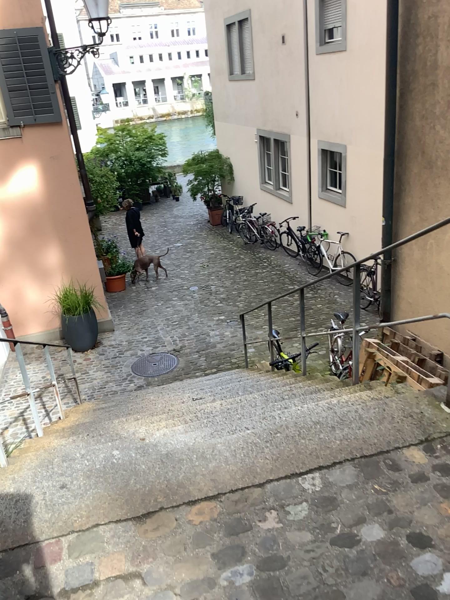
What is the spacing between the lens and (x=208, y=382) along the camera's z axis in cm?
448

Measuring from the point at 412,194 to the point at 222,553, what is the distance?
3.88 meters

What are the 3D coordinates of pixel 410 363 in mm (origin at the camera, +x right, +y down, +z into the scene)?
(1695, 636, 4531)

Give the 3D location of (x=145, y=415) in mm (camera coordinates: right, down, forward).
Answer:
(-586, 905, 3711)

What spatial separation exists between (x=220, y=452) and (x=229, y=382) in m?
2.20

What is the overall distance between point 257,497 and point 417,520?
22.4 inches

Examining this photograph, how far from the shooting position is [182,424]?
2.98m

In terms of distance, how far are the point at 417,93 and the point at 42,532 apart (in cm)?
427

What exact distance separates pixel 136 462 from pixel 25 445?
130 centimetres

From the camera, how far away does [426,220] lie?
4.32 meters

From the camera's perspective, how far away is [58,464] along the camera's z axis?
228 cm

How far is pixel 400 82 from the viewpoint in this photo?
4469 mm

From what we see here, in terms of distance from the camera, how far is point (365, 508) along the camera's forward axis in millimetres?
1803

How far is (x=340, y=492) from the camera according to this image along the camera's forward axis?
1883mm

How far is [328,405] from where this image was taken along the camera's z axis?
2.59 m

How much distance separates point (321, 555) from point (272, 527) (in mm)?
197

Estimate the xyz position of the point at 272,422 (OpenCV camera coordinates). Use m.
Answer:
(0.23, 0.61, 2.37)

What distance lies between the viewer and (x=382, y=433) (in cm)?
215
